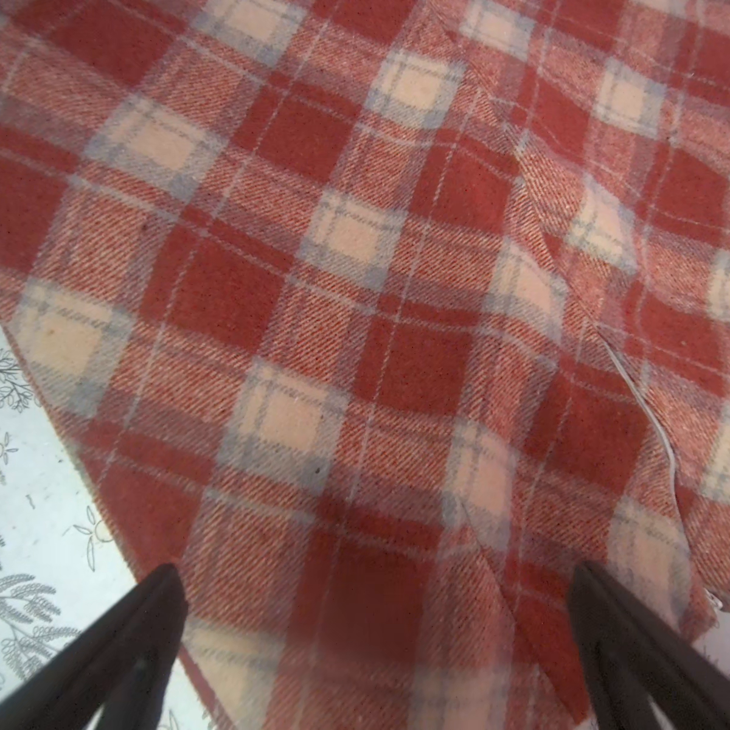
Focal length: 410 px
Prompt: Looking at this frame, how far are the fingertips from the plaid cloth at pixel (447, 305) (m)? A rough figure will do.
Response: about 0.13 m

